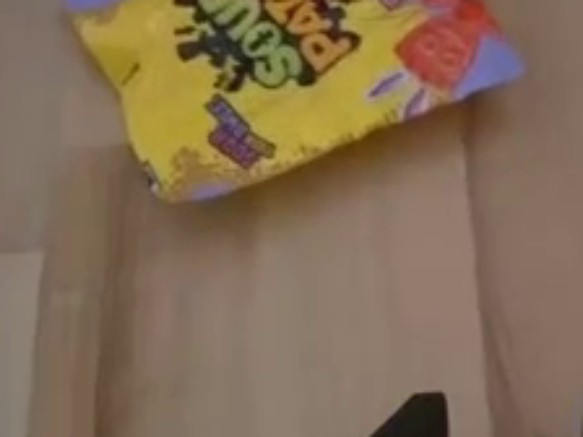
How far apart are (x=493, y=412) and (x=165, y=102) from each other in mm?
95

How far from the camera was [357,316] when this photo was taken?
0.177 metres

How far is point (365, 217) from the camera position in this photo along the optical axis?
0.611 feet

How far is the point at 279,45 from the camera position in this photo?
0.189 meters

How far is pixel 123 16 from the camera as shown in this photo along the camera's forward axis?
203mm

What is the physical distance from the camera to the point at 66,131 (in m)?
0.203

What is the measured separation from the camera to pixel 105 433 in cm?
17.2

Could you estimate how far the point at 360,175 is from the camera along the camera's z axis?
7.52 inches

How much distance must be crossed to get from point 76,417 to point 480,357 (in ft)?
0.269

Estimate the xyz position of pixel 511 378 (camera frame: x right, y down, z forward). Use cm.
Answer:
(4.5, 3.3, 16.7)

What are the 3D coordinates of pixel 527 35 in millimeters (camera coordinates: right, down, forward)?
(58, -45, 203)

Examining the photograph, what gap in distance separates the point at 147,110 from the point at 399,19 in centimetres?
5.8

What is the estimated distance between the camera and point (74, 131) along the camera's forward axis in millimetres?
203

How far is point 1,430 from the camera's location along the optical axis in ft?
0.572

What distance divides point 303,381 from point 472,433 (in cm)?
3.6

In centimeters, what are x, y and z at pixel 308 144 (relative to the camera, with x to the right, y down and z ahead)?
(0.4, -1.5, 18.0)

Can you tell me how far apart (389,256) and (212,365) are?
0.044 meters

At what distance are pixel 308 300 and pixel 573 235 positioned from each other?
60 millimetres
